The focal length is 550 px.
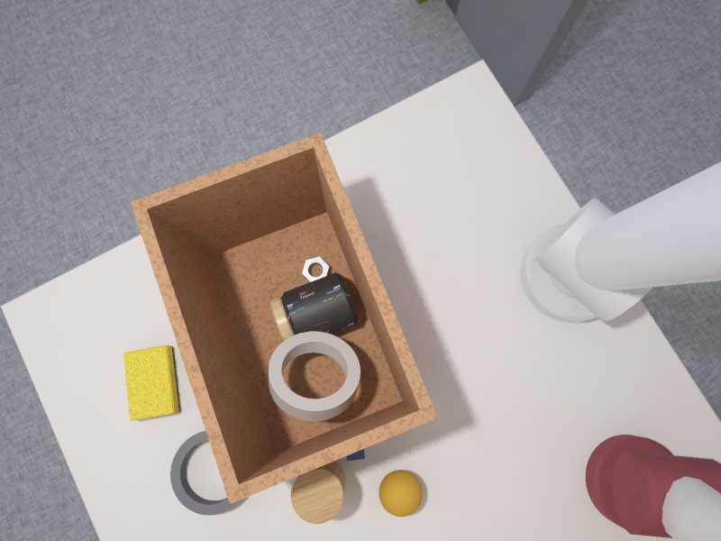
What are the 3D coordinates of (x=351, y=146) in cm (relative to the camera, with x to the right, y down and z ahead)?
(-1.2, -17.7, 78.7)

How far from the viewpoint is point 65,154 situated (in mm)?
1702

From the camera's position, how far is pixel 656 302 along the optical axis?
5.277ft

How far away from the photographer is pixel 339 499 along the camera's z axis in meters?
0.611

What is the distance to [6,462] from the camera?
60.05 inches

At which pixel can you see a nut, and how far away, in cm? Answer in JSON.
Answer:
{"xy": [314, 262], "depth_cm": 73.6}

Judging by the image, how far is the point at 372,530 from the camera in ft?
2.253

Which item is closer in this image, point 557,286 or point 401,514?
point 401,514

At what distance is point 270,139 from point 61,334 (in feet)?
3.608

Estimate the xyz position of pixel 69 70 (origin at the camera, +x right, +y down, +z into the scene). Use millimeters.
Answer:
(-929, -638, 1758)

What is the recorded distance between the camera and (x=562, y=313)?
27.72 inches

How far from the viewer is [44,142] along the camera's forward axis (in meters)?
1.711

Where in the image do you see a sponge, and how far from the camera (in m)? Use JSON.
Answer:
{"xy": [151, 382], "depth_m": 0.696}

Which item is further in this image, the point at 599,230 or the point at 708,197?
the point at 599,230

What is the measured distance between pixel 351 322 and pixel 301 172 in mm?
197

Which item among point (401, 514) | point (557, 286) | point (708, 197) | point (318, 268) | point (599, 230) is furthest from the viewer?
point (318, 268)

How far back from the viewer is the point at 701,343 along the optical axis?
158.5cm

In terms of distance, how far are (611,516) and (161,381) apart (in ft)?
1.882

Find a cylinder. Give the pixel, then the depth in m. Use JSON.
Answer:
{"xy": [319, 493], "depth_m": 0.612}

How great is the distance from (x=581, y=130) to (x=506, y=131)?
3.503 ft
